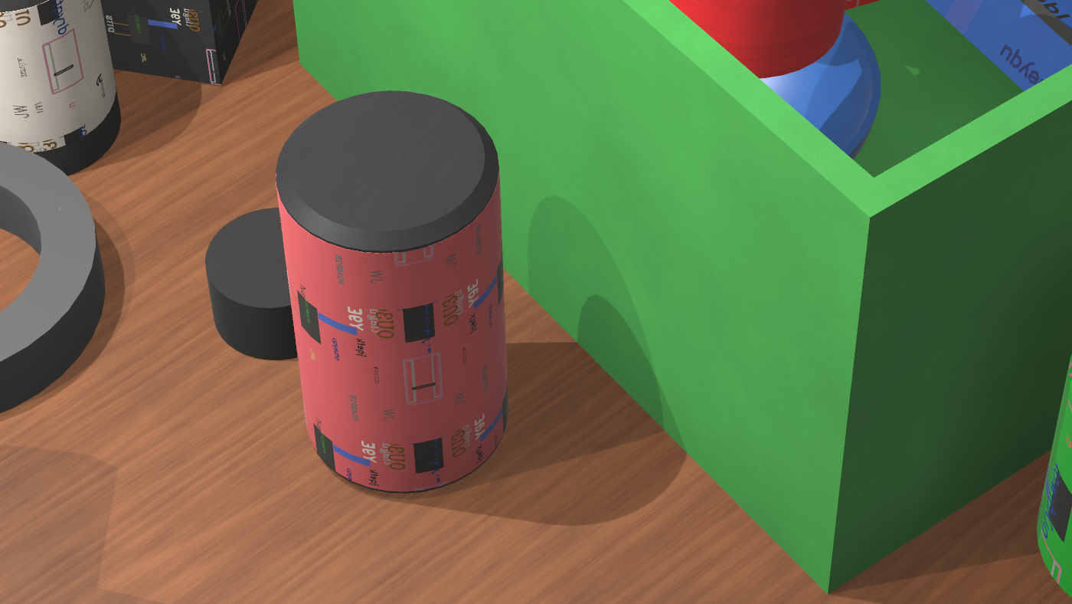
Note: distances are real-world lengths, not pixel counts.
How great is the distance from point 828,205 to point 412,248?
0.126 meters

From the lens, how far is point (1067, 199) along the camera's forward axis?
30.35 inches

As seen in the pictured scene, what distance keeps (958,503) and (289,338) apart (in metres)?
0.226

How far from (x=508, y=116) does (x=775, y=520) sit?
0.507ft

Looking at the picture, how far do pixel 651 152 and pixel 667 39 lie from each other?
0.164 ft

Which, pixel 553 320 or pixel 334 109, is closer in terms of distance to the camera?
pixel 334 109

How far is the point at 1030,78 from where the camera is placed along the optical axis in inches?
36.67

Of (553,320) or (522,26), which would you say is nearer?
(522,26)

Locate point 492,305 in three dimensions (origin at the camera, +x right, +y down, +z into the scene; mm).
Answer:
(-13, 1, 820)

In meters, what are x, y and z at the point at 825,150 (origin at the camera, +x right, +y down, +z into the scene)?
(0.078, -0.041, 0.725)

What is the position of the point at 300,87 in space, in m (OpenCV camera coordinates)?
(-0.086, -0.079, 0.989)

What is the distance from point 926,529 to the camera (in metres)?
0.851

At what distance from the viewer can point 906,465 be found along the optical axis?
81.3 centimetres

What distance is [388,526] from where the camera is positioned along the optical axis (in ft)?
2.806

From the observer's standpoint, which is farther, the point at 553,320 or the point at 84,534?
the point at 553,320

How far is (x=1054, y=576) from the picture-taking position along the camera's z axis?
0.830 meters

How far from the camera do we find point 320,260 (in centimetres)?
78.6

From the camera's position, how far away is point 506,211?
35.57 inches

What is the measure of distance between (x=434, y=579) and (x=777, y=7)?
20.6 centimetres

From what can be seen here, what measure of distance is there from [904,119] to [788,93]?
1.70 inches

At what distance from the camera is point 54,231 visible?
0.910 meters
